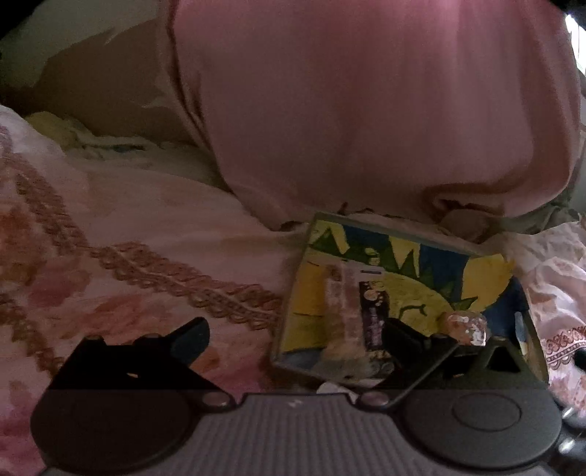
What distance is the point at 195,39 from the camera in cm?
34.6

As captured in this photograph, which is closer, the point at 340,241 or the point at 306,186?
the point at 340,241

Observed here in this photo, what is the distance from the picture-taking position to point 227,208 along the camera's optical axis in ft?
1.362

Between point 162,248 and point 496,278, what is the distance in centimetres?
51.5

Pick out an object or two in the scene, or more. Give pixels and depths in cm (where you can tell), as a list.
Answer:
- floral bedspread [146,256]: 30.9 cm
- tray [486,270]: 37.9 cm
- dark-wrapped bar [371,318]: 29.8 cm
- big pink cushion [366,110]: 45.8 cm
- red-and-white packet [465,329]: 28.2 cm
- long clear-wrapped snack bar [340,311]

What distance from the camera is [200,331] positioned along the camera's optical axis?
127 mm

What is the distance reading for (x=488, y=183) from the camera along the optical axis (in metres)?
0.451

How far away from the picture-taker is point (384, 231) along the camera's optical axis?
16.51 inches

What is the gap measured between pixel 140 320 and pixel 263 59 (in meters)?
0.478

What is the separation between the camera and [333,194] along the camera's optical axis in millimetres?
576

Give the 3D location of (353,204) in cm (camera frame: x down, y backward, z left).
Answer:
(-10.8, -57.3, -12.5)

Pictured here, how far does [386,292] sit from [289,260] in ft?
0.445

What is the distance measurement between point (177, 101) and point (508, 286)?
65.4 cm

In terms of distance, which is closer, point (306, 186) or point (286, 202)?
point (286, 202)

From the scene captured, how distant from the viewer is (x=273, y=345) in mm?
239

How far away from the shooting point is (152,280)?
0.949ft

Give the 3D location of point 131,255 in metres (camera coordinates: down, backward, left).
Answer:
(0.002, -0.304, 0.212)
